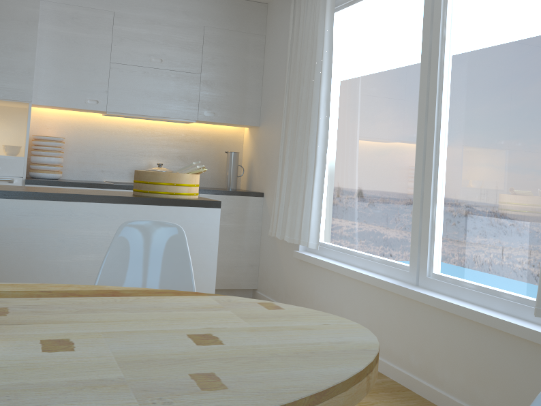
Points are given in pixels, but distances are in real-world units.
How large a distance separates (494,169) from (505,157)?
0.30ft

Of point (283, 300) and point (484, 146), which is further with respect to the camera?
point (283, 300)

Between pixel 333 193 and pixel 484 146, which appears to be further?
pixel 333 193

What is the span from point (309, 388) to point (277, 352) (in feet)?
0.71

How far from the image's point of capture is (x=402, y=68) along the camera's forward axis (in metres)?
3.72

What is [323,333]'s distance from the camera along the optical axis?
1.55 meters

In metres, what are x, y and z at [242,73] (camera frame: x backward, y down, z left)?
(-5.43, -1.19, 0.25)

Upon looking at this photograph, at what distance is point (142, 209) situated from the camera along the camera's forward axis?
3.15m

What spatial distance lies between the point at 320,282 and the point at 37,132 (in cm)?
275

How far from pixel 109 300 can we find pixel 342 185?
2.81 meters

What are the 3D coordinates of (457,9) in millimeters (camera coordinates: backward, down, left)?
(-3276, -1064, -1028)

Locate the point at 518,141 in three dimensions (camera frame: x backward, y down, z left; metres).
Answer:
(-2.88, -0.29, -1.17)

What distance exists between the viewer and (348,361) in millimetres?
1337

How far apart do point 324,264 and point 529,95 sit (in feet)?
6.18

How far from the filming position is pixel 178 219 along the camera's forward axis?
10.6ft

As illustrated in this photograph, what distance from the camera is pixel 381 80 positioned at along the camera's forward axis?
3.92 metres

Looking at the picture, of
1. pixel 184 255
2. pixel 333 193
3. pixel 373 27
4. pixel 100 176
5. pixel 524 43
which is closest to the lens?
pixel 184 255

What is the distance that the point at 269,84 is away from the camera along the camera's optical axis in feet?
17.6

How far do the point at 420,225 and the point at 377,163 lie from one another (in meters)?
0.62

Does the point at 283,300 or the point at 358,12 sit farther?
the point at 283,300

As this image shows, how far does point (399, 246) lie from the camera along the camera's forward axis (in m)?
3.70

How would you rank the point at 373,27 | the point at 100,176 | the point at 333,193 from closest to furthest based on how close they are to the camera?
the point at 373,27 → the point at 333,193 → the point at 100,176

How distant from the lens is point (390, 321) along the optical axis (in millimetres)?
3615
